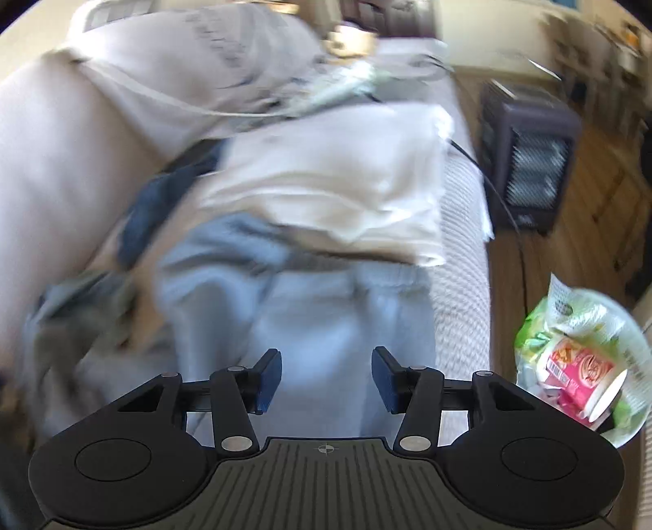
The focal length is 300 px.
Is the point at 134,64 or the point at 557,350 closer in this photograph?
the point at 557,350

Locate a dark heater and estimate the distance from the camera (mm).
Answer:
[529,162], 627 mm

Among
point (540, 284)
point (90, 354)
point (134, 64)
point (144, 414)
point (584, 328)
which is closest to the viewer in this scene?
point (144, 414)

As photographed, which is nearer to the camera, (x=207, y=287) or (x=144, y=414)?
(x=144, y=414)

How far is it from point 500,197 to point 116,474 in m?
0.904

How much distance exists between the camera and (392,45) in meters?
1.231

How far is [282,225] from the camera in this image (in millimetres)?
307

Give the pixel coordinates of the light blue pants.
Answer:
[326, 326]

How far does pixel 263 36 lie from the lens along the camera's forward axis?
2.922 feet

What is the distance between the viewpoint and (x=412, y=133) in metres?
0.281

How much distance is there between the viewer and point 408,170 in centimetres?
27.5

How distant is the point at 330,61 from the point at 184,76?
0.798m

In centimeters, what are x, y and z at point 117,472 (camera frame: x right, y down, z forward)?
(-4.2, 3.8, 4.0)

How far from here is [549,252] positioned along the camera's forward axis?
74.3cm

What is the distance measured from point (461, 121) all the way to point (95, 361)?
0.771 metres

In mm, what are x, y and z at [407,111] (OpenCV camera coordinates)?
(86, -185, 289)

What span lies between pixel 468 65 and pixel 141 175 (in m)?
3.250

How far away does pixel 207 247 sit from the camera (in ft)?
0.985

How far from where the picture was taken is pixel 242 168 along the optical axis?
0.353 metres
